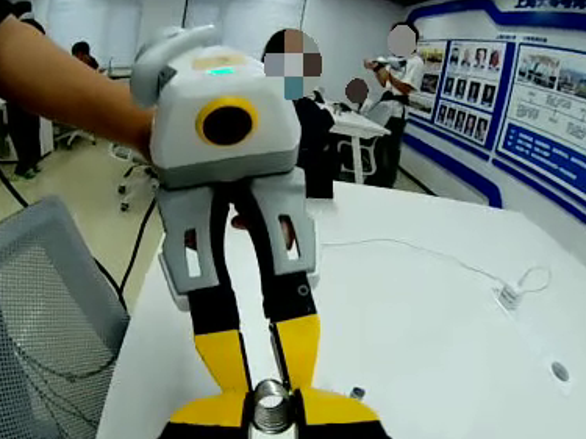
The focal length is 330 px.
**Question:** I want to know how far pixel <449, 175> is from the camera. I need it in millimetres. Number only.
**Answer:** 3304

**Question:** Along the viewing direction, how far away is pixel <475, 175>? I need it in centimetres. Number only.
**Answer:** 284.8

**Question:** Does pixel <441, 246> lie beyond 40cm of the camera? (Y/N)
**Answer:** Y

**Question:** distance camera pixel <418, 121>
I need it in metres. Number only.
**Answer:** 3.956

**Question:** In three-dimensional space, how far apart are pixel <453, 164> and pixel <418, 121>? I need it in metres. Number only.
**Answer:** 1.026

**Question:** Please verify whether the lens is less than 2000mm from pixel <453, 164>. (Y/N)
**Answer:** N

